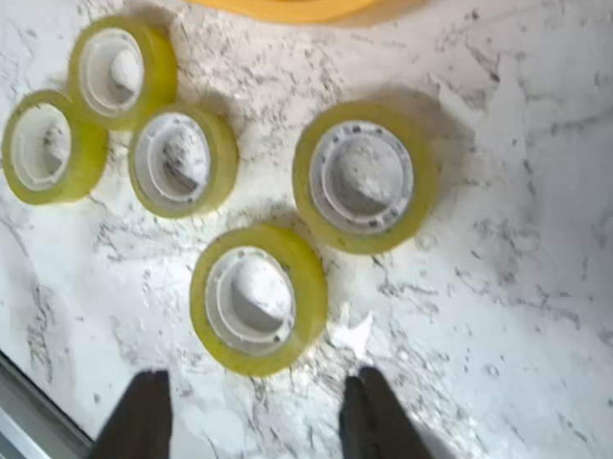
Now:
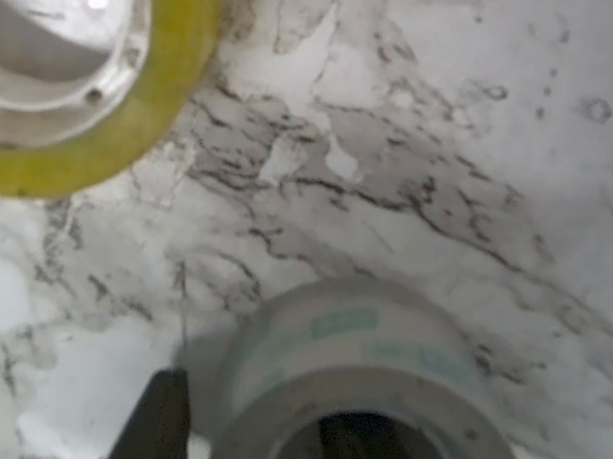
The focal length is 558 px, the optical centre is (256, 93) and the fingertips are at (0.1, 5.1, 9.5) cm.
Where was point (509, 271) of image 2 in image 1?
[465, 455]
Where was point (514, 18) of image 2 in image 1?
[447, 323]
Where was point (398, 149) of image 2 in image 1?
[404, 380]
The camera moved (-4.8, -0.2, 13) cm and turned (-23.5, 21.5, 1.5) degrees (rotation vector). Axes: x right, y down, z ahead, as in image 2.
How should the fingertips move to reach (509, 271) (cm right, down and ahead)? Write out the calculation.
Match in image 1: (465, 455)
Lens distortion: small
Corrected for the turn = (465, 455) rotated by (23.5, -21.5, -1.5) degrees = (236, 171)
Shift in x = 236 - 509 = -273 px
Pixels from centre = 236 - 256 = -20 px
Depth = (focal length * move right - pixels from centre * move ahead) / shift = (558 * (-4.8) - (-20) * 13) / (-273) = (-2678.4 - (-260)) / (-273) = -2418.4 / (-273) = 8.9 cm
Right of the camera ~ 4.0 cm
Down from the camera ~ 2.6 cm
From the fingertips = (right, down, depth) - fingertips = (4.0, 2.6, 8.9) - (0.1, 5.1, 9.5) = (3.9, -2.5, -0.6) cm
Would the fingertips close on that exact spot? no
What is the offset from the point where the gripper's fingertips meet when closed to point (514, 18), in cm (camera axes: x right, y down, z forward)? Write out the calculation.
Match in image 1: (447, 323)
Lens distortion: small
Corrected for the turn = (447, 323) rotated by (23.5, -21.5, -1.5) degrees = (225, 73)
Shift in x = 225 - 514 = -289 px
Pixels from centre = 225 - 256 = -31 px
Depth = (focal length * move right - pixels from centre * move ahead) / shift = (558 * (-4.8) - (-31) * 13) / (-289) = (-2678.4 - (-403)) / (-289) = -2275.4 / (-289) = 7.9 cm
Right of the camera = (x - centre x) * depth / focal length = (514 - 256) * 7.9 / 558 = 3.7 cm
Down from the camera = (y - centre y) * depth / focal length = (18 - 93) * 7.9 / 558 = -1.1 cm
From the fingertips = (right, down, depth) - fingertips = (3.7, -1.1, 7.9) - (0.1, 5.1, 9.5) = (3.6, -6.2, -1.6) cm
Would the fingertips close on that exact spot? no
